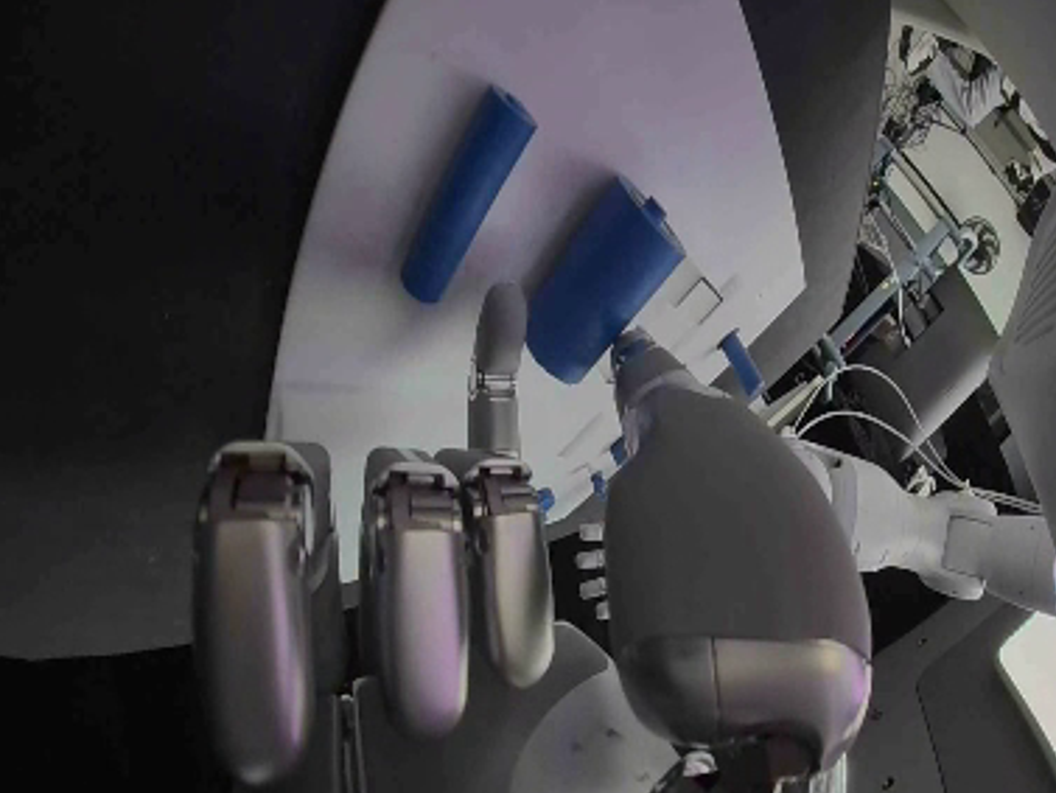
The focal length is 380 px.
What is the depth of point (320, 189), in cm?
7.9
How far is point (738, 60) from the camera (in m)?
0.104
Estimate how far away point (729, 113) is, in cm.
12.1
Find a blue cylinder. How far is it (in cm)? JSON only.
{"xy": [499, 130], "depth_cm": 7.7}
